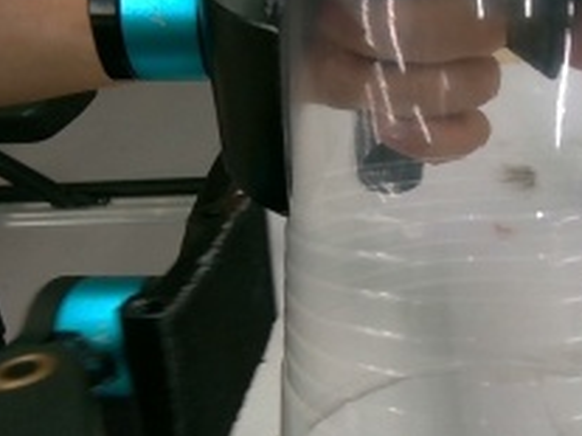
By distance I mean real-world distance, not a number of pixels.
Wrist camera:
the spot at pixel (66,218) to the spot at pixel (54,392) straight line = 73 inches
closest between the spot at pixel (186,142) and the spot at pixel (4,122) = the spot at pixel (4,122)
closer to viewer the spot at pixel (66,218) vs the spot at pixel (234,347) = the spot at pixel (234,347)
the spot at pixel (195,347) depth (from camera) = 3 inches
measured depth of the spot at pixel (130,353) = 3 inches
